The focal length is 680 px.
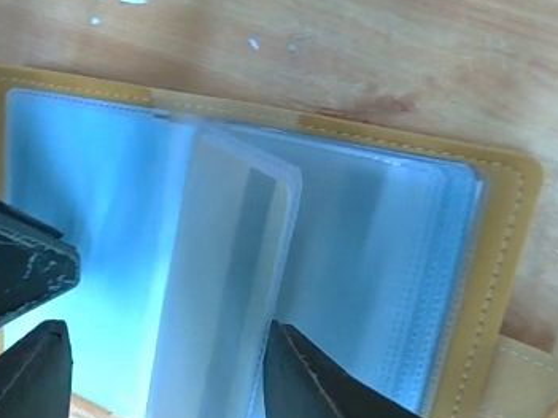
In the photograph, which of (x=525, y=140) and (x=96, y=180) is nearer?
(x=525, y=140)

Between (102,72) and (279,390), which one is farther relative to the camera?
(102,72)

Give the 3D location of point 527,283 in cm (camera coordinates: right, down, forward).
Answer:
(5.9, 1.9, 17.7)

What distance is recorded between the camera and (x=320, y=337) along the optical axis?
0.618 feet

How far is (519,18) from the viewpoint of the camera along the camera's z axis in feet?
0.56

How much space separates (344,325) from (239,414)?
0.04 meters

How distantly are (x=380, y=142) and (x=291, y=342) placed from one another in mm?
73

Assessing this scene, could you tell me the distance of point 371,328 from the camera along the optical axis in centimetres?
18.6

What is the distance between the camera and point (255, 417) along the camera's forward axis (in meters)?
0.20

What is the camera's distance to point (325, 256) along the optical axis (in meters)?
0.18

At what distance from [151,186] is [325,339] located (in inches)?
2.53

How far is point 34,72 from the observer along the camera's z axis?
205mm

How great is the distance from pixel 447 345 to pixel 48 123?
0.426 feet

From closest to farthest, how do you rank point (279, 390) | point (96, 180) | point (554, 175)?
point (279, 390) → point (554, 175) → point (96, 180)

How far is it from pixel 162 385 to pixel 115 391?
0.02 metres

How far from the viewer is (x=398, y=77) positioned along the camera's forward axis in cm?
17.8

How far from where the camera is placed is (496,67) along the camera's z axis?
0.17 metres

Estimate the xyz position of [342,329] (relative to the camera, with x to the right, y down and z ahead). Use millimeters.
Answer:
(16, 33, 187)

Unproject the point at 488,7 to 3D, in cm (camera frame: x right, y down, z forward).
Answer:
(4.7, -4.6, 17.1)

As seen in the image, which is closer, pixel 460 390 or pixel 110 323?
pixel 460 390

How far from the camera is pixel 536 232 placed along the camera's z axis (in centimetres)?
17.5

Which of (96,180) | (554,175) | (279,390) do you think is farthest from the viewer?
(96,180)

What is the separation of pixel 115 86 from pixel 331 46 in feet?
0.21
